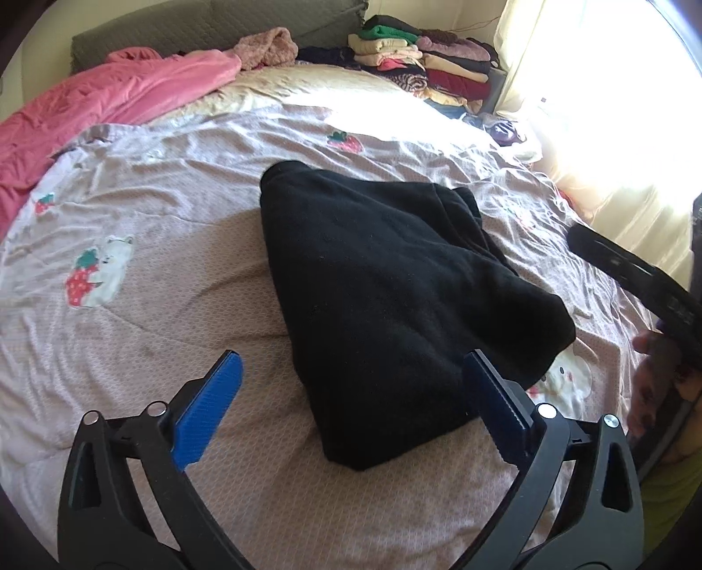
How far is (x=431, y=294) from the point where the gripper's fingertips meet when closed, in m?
0.061

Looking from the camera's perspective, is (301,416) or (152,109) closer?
(301,416)

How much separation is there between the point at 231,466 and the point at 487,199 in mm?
434

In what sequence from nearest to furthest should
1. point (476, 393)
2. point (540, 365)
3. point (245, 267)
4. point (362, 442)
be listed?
point (476, 393) < point (362, 442) < point (540, 365) < point (245, 267)

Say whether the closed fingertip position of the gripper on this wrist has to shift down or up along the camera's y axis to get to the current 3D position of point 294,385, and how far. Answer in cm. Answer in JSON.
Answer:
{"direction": "down", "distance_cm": 3.3}

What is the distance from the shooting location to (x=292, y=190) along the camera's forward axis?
0.207m

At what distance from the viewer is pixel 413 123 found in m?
0.568

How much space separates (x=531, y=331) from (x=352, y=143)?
386 millimetres

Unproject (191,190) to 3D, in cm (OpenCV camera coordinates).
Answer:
(-18.8, -10.6, 26.9)

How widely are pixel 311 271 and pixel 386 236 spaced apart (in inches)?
2.52

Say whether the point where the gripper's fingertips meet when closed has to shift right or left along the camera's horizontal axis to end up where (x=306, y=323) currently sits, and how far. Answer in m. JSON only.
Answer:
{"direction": "left", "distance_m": 0.024}

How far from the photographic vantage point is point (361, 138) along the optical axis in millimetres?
412

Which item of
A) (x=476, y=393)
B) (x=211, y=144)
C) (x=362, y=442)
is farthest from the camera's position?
(x=211, y=144)

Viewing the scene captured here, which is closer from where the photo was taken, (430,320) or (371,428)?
(371,428)

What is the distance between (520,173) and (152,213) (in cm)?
63.5

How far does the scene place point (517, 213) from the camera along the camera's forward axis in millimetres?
379

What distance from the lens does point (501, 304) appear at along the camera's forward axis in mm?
157

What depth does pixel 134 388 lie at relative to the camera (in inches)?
5.20

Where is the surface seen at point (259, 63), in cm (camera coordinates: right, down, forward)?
(-49.0, -116.0, 103.8)

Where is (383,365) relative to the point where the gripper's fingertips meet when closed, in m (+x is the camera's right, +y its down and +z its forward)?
(0.016, 0.006, -0.005)

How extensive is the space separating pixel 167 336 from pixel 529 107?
6.572 feet

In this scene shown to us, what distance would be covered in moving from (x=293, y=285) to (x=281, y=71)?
1333mm

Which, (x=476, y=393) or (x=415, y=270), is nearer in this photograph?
(x=476, y=393)

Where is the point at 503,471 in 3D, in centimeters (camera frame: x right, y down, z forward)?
(11.4, 14.2, 13.9)

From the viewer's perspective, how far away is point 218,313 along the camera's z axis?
185 millimetres

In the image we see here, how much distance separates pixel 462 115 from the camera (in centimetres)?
136.3

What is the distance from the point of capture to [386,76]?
124.9 centimetres
